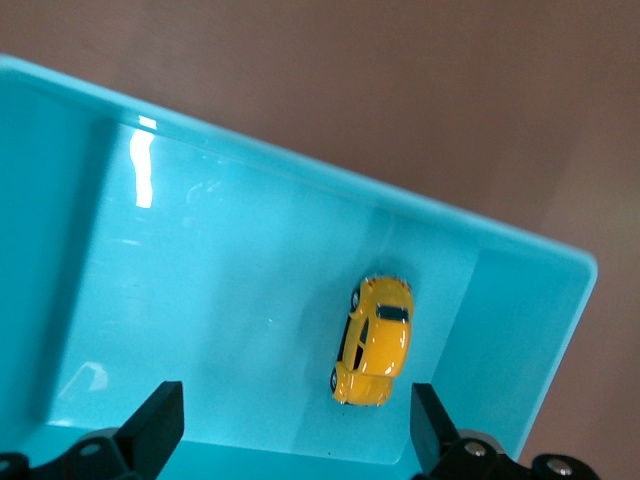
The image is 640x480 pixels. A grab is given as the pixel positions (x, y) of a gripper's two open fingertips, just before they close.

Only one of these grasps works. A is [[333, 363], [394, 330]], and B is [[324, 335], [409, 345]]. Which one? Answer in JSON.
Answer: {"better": "B", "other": "too_narrow"}

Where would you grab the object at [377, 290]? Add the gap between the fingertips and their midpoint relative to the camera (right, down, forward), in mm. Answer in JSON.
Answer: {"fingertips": [[333, 308], [414, 317]], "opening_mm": 68, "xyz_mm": [40, 53, 300]}

